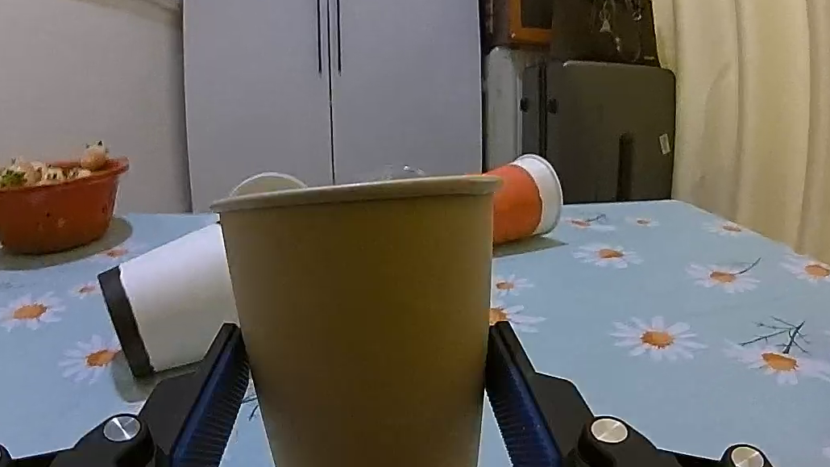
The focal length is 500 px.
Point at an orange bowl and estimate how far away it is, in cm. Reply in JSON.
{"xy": [55, 217], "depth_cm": 39.4}
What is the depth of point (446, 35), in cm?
158.2
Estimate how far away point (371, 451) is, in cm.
9.4
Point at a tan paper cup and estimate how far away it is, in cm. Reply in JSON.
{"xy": [359, 289], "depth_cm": 8.9}
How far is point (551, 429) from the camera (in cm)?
7.8
